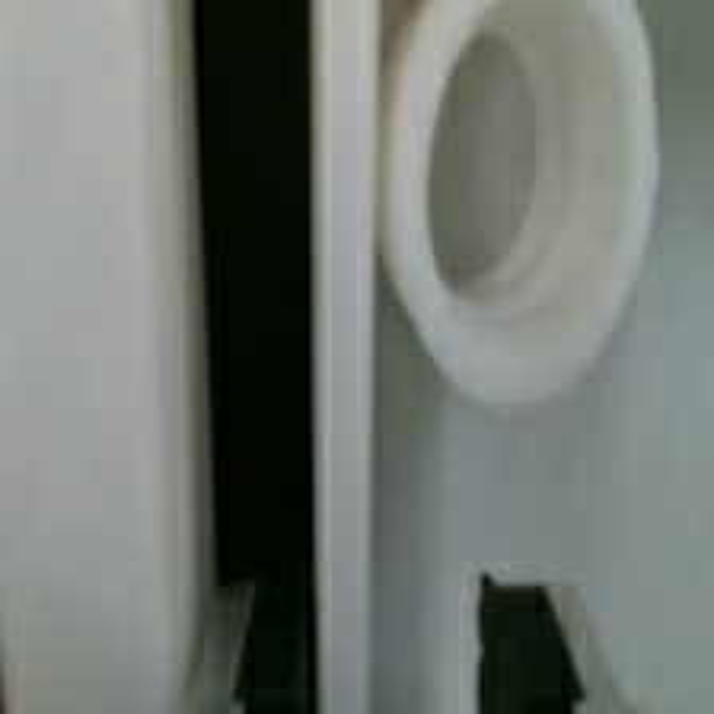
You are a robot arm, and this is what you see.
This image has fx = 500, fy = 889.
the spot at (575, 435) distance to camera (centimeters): 9.7
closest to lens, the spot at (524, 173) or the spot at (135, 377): spot at (135, 377)
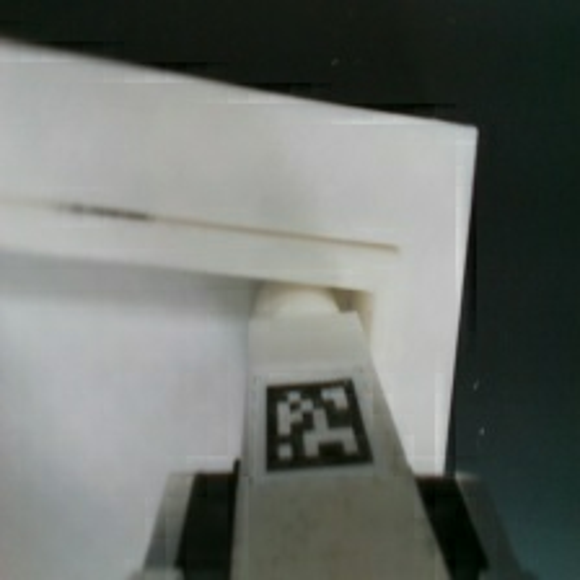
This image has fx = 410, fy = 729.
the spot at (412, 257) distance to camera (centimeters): 12.0
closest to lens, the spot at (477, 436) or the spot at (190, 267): spot at (190, 267)
